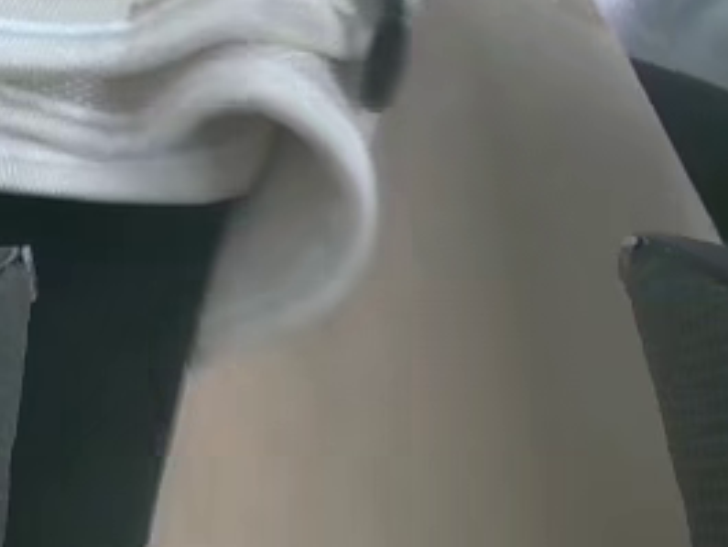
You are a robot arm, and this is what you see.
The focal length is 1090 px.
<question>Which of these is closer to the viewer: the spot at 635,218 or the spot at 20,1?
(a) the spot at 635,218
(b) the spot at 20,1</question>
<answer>b</answer>
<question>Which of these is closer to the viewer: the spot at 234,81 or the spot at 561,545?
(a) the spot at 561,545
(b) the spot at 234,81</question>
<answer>b</answer>
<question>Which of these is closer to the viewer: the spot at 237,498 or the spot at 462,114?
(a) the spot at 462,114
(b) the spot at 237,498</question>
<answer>b</answer>
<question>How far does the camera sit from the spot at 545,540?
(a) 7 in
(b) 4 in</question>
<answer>a</answer>
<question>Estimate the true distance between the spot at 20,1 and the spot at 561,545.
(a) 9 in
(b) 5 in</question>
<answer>b</answer>
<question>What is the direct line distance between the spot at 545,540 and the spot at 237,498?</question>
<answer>2 in.</answer>
